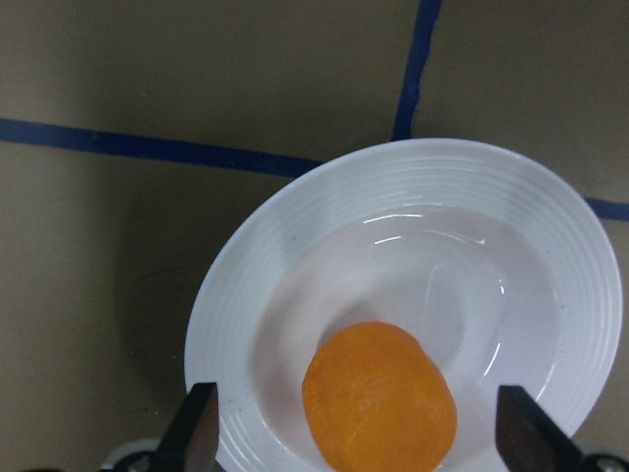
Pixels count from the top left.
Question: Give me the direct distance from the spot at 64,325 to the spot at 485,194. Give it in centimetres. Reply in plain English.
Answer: The spot at 64,325 and the spot at 485,194 are 20.8 centimetres apart.

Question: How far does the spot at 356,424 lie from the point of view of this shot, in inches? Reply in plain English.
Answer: From the viewpoint of this photo, the spot at 356,424 is 7.4 inches away.

